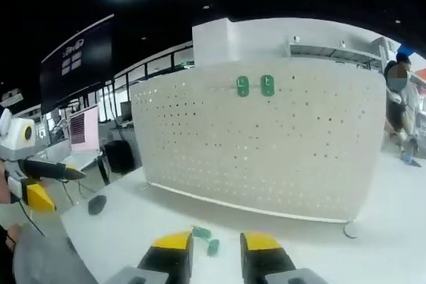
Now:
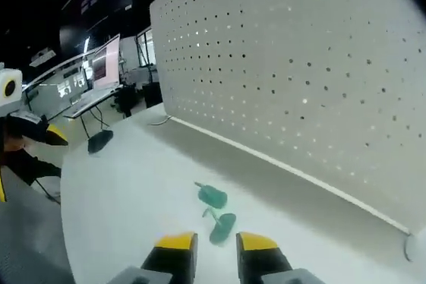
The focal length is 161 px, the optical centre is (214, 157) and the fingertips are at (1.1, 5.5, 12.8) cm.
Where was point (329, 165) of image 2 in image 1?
[283, 202]
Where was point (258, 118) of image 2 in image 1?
[225, 179]
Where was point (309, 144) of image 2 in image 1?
[263, 190]
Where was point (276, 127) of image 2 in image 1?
[238, 183]
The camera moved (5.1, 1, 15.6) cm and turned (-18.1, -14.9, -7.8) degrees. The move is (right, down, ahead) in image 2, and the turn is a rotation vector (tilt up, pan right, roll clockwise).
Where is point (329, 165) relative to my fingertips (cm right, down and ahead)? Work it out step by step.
Match in image 1: (283, 202)
Lens distortion: too large to triangulate
Depth ~ 19.5 cm
Right of the camera ~ 17.3 cm
Down from the camera ~ 1.2 cm
From the fingertips = (right, down, depth) - fingertips = (17.3, 1.2, 19.5) - (1.1, 5.5, 12.8) = (16.2, -4.3, 6.7) cm
Between the fingers? no
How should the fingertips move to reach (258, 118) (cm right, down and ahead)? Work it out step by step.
Match in image 1: (225, 179)
Lens distortion: too large to triangulate
Depth ~ 25.3 cm
Right of the camera ~ 7.3 cm
Down from the camera ~ -6.5 cm
From the fingertips = (right, down, depth) - fingertips = (7.3, -6.5, 25.3) - (1.1, 5.5, 12.8) = (6.2, -12.0, 12.5) cm
Between the fingers? no
